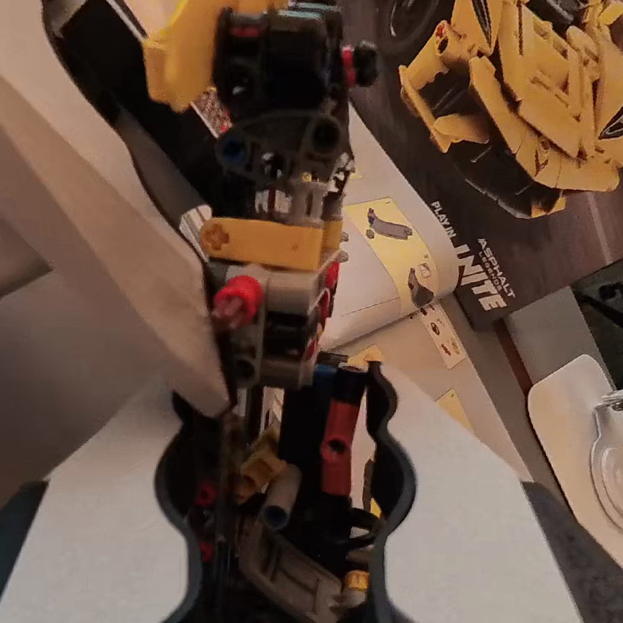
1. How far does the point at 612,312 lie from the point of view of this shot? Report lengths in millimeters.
Approximately 2210 millimeters.
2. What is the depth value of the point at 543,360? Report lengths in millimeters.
I'd estimate 498 millimeters.
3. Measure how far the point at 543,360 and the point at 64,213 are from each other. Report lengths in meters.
My estimate is 0.480 meters.
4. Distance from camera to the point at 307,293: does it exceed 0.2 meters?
Nope
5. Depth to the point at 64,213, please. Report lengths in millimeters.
About 91 millimeters from the camera.
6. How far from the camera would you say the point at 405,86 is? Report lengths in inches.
17.2 inches or so.
